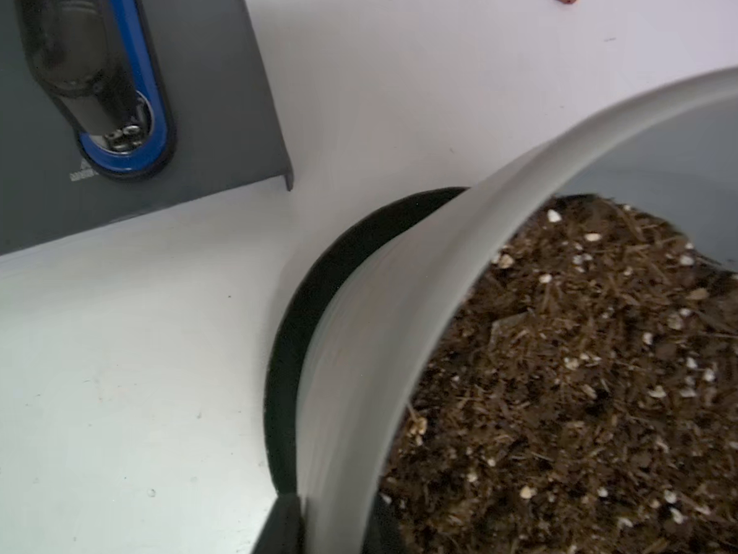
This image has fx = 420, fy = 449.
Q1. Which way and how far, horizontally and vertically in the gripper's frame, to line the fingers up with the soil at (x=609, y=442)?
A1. right by 95 millimeters, down by 23 millimeters

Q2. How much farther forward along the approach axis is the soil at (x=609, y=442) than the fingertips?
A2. 41 millimeters

